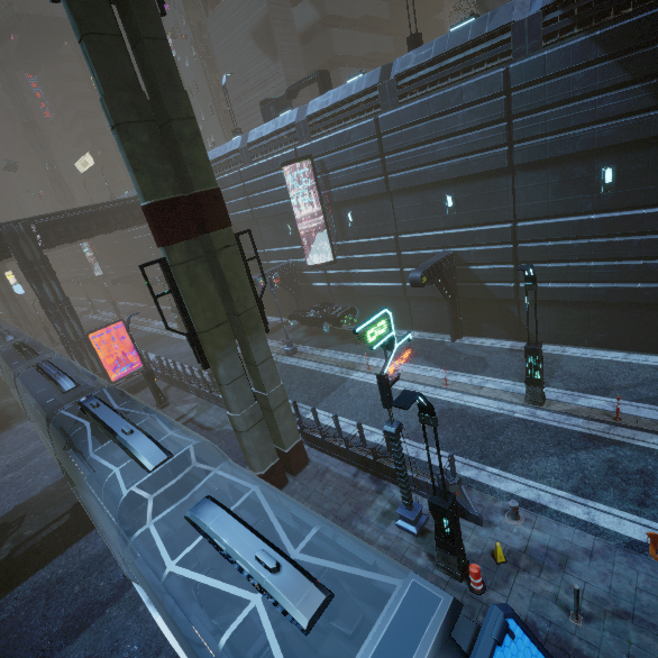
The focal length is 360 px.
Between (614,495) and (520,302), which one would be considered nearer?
(614,495)

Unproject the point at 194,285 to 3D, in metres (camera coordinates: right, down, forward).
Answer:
(-3.72, -1.20, 9.79)

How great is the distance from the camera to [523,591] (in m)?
8.51

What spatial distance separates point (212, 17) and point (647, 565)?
160ft

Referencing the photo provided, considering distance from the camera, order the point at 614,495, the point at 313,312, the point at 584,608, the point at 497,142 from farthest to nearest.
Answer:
the point at 313,312 → the point at 497,142 → the point at 614,495 → the point at 584,608

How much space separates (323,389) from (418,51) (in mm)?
16427

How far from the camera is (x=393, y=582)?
5083mm

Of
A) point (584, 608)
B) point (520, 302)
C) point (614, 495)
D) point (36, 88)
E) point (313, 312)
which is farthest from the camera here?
point (36, 88)

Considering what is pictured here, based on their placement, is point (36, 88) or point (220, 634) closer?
point (220, 634)

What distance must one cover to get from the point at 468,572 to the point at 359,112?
66.2 ft

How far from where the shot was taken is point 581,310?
53.0ft

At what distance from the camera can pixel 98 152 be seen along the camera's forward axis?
6828 cm

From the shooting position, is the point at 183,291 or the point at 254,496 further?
the point at 183,291

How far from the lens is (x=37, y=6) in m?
58.3

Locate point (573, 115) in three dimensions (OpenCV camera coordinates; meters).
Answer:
(8.86, -7.79, 13.30)

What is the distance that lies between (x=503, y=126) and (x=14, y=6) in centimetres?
9305

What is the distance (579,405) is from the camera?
1343 centimetres

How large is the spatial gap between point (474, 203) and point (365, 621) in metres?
16.5

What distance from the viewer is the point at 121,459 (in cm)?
1136

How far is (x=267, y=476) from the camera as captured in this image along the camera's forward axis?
12.3 meters

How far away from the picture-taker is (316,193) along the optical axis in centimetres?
2240

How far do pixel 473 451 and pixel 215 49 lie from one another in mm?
44378

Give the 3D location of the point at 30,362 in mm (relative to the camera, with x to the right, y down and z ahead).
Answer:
(-20307, 2246, 23804)
